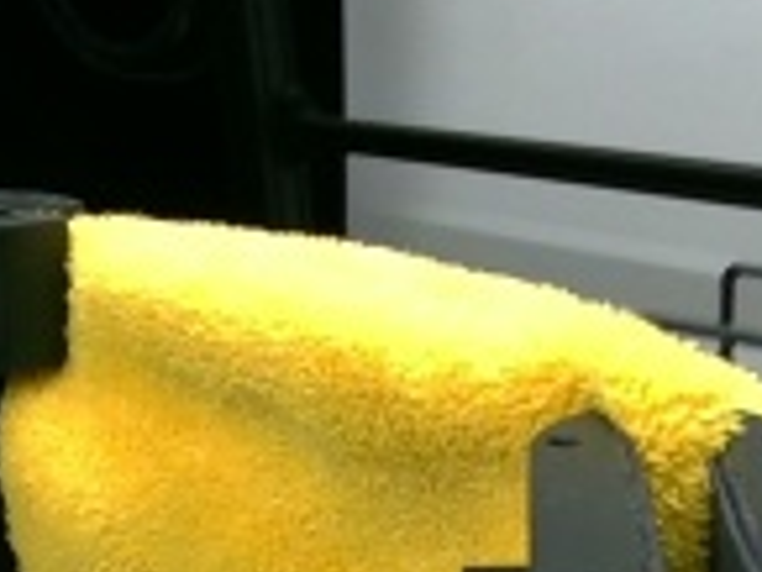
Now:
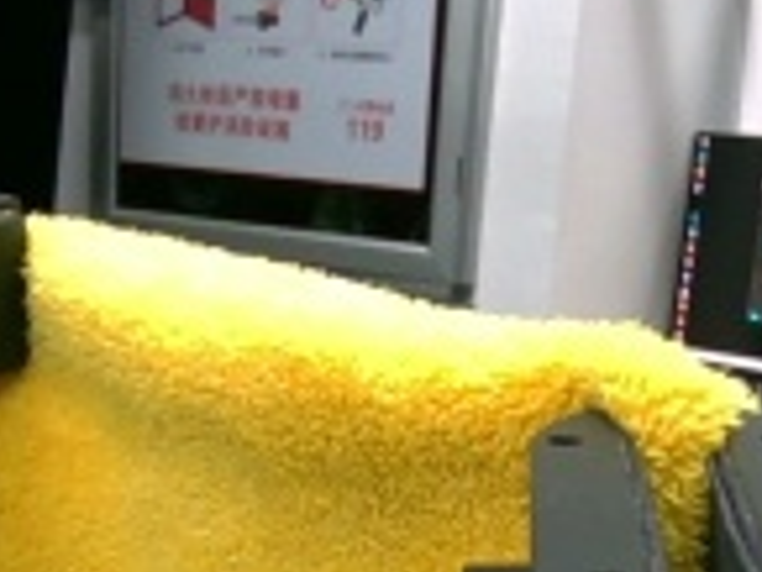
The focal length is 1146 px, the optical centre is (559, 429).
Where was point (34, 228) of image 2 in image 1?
moved
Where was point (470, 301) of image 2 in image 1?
out of view
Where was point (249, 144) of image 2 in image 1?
out of view
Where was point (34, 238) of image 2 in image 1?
moved
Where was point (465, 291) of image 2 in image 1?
out of view
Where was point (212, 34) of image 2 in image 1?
out of view
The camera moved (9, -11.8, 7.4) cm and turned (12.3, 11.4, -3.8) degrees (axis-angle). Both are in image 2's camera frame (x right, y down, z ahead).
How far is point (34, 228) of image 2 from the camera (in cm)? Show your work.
Same point in image 1: it moved, so can't triangulate
Estimated depth ≈ 17.7 cm
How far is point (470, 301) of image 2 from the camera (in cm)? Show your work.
Same point in image 1: out of view, so can't triangulate
Estimated depth ≈ 145.7 cm
